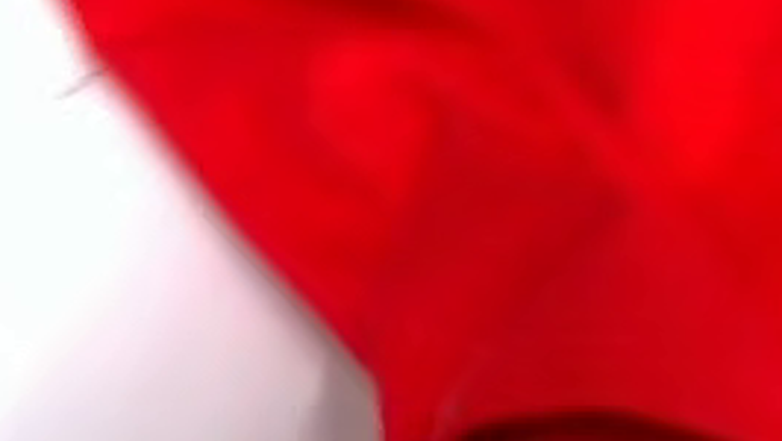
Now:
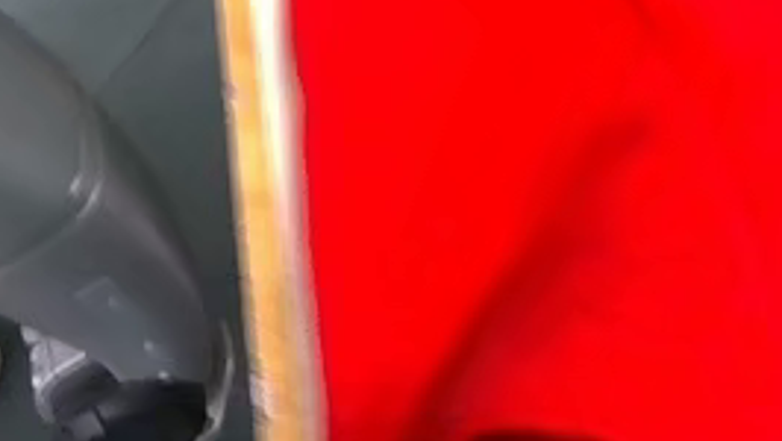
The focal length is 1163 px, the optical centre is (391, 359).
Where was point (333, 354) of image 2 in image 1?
moved
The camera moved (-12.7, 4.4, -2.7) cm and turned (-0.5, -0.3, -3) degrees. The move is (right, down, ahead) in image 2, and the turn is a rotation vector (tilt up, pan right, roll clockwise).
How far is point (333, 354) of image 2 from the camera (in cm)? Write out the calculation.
Same point in image 1: it moved, so can't triangulate
Depth ≈ 10.4 cm
